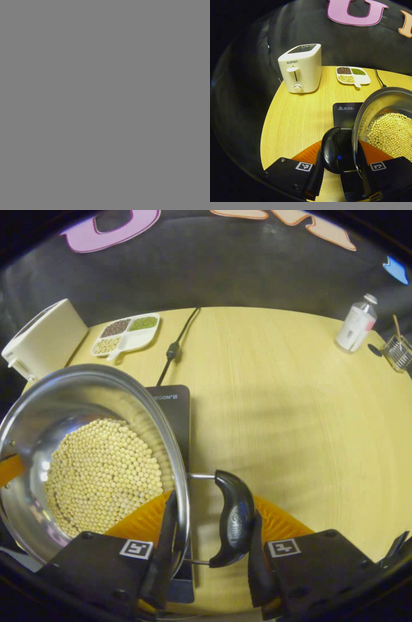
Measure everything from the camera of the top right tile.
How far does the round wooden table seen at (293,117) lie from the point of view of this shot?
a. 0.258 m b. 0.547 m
a. 0.258 m
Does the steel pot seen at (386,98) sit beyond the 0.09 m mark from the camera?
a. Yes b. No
a. Yes
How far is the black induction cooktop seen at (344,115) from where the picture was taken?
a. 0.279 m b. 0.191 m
b. 0.191 m
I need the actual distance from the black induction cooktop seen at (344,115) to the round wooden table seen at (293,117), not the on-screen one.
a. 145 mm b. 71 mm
a. 145 mm
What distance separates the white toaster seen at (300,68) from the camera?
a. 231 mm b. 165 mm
a. 231 mm
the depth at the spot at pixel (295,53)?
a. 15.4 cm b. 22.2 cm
b. 22.2 cm
